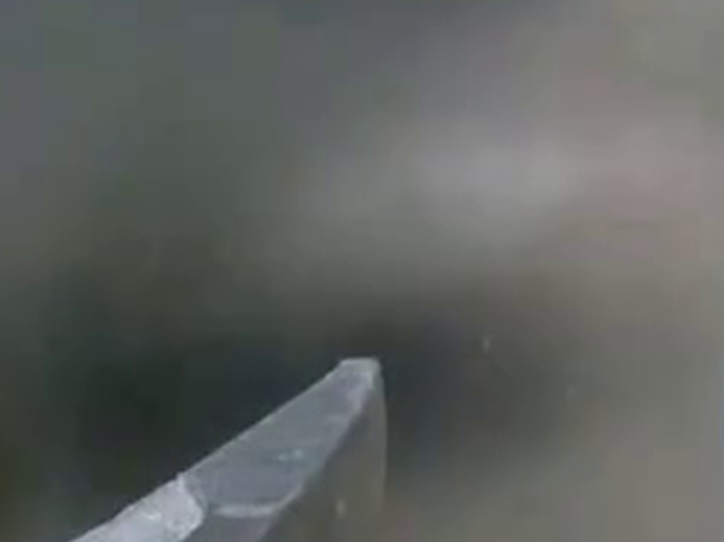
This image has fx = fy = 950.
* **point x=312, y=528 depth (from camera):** 7.6 centimetres
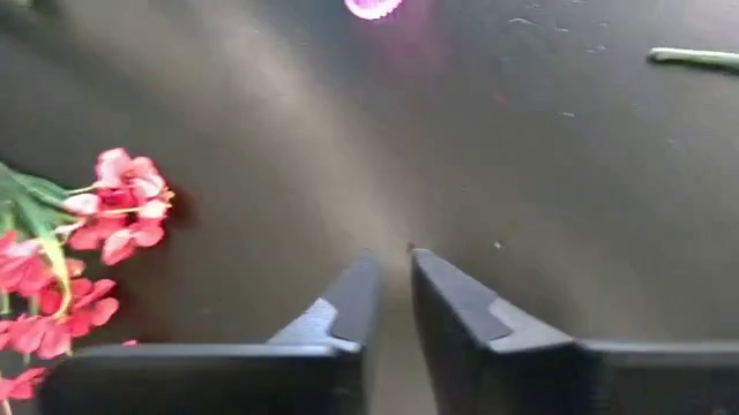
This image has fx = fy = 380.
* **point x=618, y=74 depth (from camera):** 19.4 centimetres
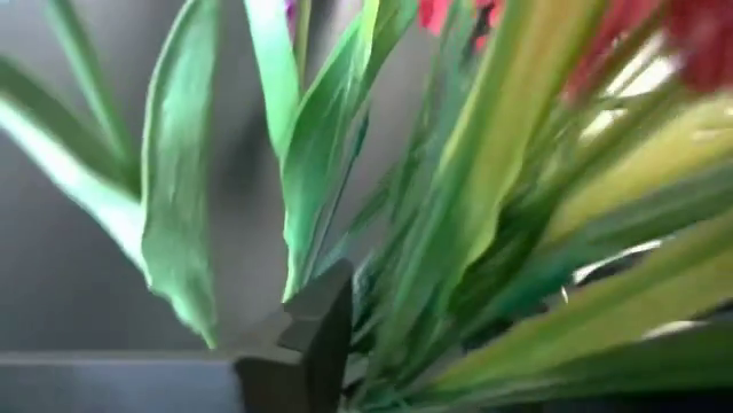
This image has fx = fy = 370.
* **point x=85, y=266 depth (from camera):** 28.4 centimetres
